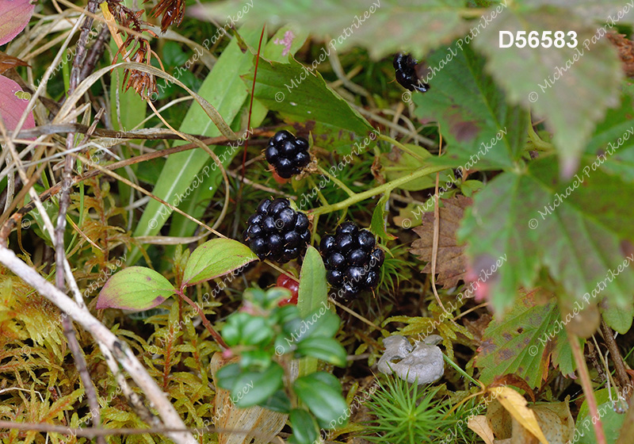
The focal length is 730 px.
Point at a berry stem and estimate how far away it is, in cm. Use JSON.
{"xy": [379, 189], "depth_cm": 19.4}
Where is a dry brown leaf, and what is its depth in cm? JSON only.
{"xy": [445, 242], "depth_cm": 20.1}
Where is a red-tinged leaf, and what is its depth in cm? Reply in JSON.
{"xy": [525, 342], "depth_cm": 18.8}
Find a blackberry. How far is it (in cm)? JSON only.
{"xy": [352, 259], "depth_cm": 18.1}
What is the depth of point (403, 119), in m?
0.235
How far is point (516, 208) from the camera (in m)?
0.142
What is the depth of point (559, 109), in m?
0.130
